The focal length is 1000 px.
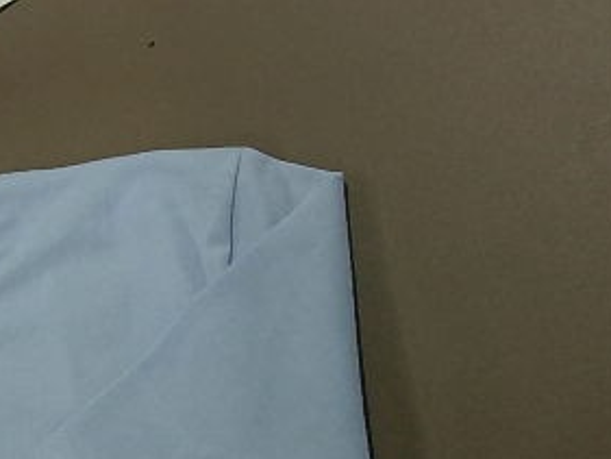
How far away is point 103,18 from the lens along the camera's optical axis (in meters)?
0.50

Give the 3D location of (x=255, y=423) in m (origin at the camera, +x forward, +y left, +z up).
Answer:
(0.373, 0.019, -0.072)

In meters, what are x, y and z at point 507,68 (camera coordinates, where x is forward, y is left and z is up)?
(0.392, -0.075, 0.060)

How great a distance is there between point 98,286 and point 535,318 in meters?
0.19

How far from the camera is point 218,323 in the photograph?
0.40m

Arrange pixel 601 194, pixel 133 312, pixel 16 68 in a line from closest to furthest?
pixel 601 194
pixel 133 312
pixel 16 68

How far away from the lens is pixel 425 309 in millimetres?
370

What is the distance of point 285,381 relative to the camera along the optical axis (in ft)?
1.23

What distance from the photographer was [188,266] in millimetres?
417

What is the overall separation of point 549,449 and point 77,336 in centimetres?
20.4

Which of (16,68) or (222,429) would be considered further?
(16,68)

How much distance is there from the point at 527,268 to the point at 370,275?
0.06 meters

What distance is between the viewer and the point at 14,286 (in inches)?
17.97

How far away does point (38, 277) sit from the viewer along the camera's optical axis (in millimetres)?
452

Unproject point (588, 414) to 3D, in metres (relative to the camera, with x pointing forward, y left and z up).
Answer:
(0.332, -0.090, -0.059)

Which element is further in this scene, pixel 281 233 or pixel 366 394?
pixel 281 233

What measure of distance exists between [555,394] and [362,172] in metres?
0.12

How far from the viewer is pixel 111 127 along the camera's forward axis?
0.47 m

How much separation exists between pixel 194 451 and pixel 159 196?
116 millimetres

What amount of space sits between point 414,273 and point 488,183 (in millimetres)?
42

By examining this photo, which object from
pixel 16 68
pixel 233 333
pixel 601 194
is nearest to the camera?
pixel 601 194

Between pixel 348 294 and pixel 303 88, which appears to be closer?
pixel 348 294

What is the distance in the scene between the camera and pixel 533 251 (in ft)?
1.18
